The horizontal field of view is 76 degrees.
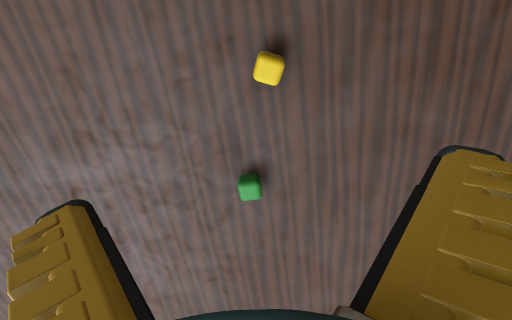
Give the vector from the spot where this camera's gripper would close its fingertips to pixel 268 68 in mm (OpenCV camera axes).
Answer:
(9, -101, 182)

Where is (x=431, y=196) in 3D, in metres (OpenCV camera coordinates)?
(0.044, 0.009, 0.083)

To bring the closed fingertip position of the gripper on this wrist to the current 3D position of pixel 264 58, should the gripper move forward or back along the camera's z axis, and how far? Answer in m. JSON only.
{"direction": "forward", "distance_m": 0.179}

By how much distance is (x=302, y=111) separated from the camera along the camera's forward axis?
0.34 meters

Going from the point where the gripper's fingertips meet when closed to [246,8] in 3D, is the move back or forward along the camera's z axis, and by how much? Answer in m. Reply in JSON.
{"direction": "forward", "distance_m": 0.179}

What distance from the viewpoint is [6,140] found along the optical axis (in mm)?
367

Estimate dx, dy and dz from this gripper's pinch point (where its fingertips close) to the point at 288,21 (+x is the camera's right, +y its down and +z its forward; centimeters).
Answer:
(2.8, -14.4, 18.4)

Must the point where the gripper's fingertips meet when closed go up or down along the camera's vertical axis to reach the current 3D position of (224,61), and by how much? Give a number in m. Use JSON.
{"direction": "up", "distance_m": 0.113}

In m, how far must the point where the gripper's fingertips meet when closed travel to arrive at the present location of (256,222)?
0.31

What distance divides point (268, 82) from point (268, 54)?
0.03 metres

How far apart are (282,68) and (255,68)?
25 millimetres

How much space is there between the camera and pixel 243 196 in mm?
372

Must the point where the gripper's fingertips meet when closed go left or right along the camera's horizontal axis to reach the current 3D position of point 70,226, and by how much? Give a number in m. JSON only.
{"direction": "left", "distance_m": 0.057}

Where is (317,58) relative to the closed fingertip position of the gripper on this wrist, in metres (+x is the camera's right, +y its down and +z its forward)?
(0.057, -0.115, 0.201)

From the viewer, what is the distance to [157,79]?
1.083ft

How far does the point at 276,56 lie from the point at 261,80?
0.03m

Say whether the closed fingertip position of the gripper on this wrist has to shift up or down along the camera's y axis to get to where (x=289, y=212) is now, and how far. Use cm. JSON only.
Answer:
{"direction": "down", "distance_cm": 4.8}

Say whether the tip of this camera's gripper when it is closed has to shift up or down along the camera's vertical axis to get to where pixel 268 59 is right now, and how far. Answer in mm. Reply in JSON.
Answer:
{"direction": "up", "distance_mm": 108}

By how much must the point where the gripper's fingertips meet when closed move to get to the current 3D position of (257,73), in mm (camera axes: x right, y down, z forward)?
(-1, -97, 185)

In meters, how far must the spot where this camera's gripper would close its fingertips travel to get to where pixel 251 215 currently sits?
0.30
